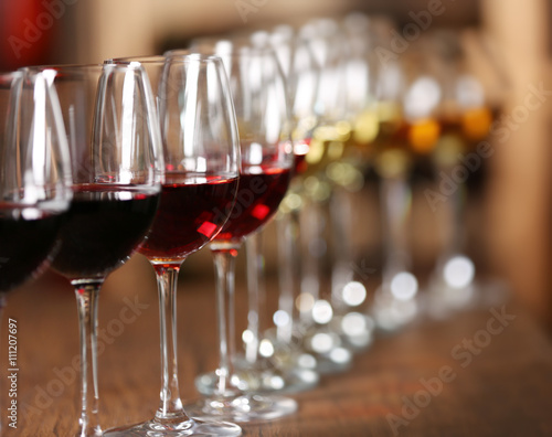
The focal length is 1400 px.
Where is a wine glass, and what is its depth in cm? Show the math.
Position in the image: (187, 209)
Endpoints: (170, 434), (200, 56)
Apparent size = sqrt((200 - 170)^2 + (434 - 56)^2) = 379 px
Physical size: about 20.4 cm
Depth = focal length * physical size / apparent size = 1400 * 20.4 / 379 = 75.4 cm
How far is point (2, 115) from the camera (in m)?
0.654
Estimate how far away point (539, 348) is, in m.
0.970
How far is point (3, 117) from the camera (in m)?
0.654
